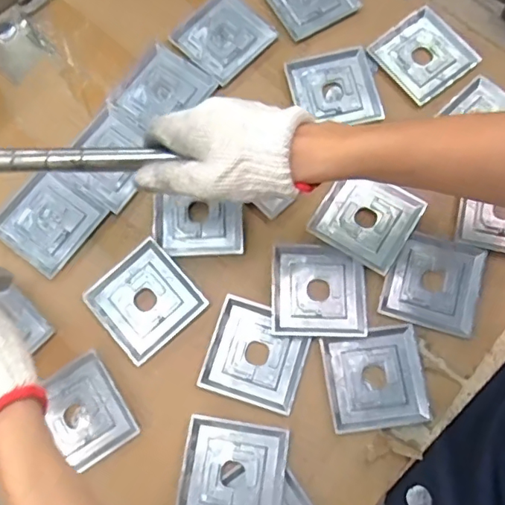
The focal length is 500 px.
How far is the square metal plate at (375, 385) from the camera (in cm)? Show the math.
Opposite edges: (373, 328), (391, 428)
Physical size ≈ 9.5 cm
Apparent size = √((391 - 373)² + (428 - 328)²) = 102 px
Distance = focal length × physical size / apparent size = 500 × 9.5 / 102 = 46.6 cm
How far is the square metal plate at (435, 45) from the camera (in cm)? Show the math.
Opposite edges: (395, 25), (452, 84)
Physical size ≈ 9.0 cm
Apparent size = √((452 - 395)² + (84 - 25)²) = 82 px
Distance = focal length × physical size / apparent size = 500 × 9.0 / 82 = 54.9 cm
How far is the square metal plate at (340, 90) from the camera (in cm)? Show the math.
Opposite edges: (292, 101), (374, 82)
Physical size ≈ 9.2 cm
Apparent size = √((374 - 292)² + (101 - 82)²) = 84 px
Distance = focal length × physical size / apparent size = 500 × 9.2 / 84 = 54.8 cm
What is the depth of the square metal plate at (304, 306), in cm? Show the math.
Opposite edges: (271, 290), (365, 290)
Physical size ≈ 9.2 cm
Apparent size = 365 - 271 = 94 px
Distance = focal length × physical size / apparent size = 500 × 9.2 / 94 = 48.9 cm
